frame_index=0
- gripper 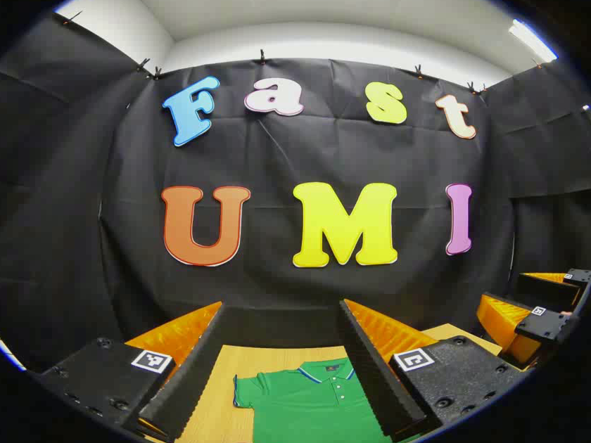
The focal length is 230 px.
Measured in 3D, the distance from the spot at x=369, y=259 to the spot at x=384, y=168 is 0.350 m.
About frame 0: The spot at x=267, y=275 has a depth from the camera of 0.671 m.
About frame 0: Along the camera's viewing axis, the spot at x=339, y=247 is 0.683 m out.
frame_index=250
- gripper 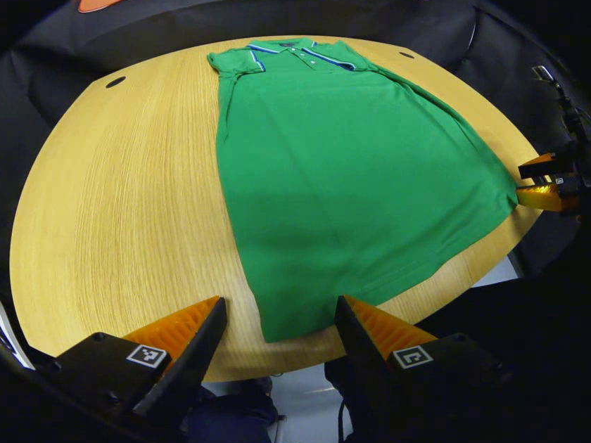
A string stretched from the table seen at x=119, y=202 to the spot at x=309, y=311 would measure 0.212 m.
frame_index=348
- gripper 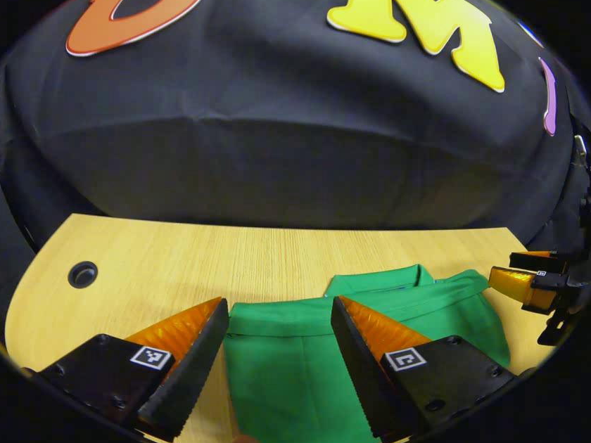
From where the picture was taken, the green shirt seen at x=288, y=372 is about 0.164 m away.
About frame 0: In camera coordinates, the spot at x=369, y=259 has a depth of 0.683 m.
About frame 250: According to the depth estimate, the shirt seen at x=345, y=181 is 0.201 m from the camera.
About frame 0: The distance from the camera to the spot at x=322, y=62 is 0.742 m.
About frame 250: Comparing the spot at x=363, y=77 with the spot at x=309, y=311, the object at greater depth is the spot at x=363, y=77.
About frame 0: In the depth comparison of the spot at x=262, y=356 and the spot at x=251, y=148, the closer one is the spot at x=262, y=356.
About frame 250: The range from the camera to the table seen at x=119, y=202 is 0.176 m.
